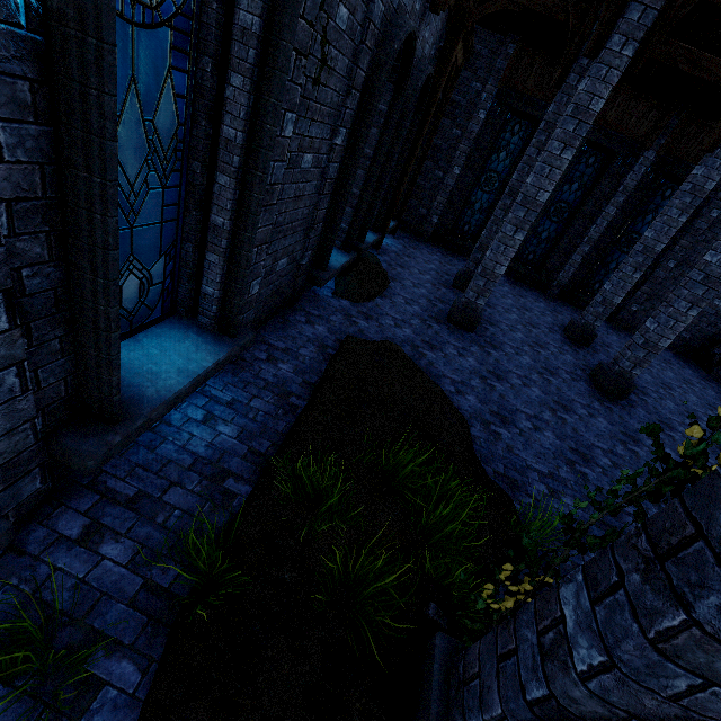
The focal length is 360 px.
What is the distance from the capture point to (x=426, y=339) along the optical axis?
7.79 metres

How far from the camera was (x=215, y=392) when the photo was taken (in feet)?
14.6

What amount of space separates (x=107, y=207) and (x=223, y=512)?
2445mm

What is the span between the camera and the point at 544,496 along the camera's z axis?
5035 mm

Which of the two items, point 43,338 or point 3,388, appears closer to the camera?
point 3,388

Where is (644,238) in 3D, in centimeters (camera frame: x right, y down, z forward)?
(785, -337, 995)

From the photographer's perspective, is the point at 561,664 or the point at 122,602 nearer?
the point at 561,664

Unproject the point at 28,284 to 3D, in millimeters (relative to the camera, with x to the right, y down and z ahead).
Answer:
(-1898, -435, 2062)

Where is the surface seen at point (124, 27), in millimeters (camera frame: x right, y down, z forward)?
(-1525, -2152, 2330)

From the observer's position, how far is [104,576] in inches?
104

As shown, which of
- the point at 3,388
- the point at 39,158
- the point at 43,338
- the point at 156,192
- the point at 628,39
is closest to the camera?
the point at 39,158

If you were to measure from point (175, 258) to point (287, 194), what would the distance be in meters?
1.74

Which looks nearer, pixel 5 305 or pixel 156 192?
pixel 5 305

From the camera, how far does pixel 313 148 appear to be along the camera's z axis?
484 centimetres

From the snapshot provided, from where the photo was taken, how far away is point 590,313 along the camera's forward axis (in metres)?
11.0

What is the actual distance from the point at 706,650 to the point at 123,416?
12.1 ft

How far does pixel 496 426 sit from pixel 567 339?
23.2 feet

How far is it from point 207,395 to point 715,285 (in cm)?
974

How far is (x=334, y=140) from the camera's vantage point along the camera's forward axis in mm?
5328

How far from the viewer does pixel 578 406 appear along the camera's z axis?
7.77m

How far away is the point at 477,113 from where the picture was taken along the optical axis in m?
13.3

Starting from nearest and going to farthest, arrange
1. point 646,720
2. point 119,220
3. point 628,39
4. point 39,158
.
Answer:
point 646,720
point 39,158
point 119,220
point 628,39

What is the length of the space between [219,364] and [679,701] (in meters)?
4.10
